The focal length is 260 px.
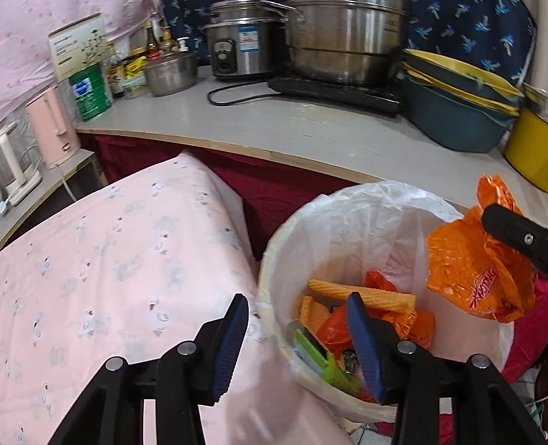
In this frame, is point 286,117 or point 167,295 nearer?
point 167,295

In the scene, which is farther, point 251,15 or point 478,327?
point 251,15

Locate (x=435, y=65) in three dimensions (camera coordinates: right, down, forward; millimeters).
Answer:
(232, -238, 276)

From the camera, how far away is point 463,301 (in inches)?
4.95

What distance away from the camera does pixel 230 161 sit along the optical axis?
0.482 metres

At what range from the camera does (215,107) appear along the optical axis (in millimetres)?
507

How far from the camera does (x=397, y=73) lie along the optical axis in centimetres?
45.0

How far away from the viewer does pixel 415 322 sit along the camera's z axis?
0.947ft

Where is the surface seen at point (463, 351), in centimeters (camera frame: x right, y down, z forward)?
(21.4, 14.8, 20.9)

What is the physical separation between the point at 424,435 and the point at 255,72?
0.758 meters

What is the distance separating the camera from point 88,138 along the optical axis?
2.148 ft

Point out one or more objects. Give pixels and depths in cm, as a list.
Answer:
- white lined trash bin (279, 252): 24.0 cm

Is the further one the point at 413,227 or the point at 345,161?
the point at 345,161

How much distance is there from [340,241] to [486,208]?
0.216 m

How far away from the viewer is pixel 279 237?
0.818 feet

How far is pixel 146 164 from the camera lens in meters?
0.644

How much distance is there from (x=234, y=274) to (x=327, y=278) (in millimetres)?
168

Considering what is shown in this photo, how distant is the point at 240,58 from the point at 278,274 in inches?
24.11
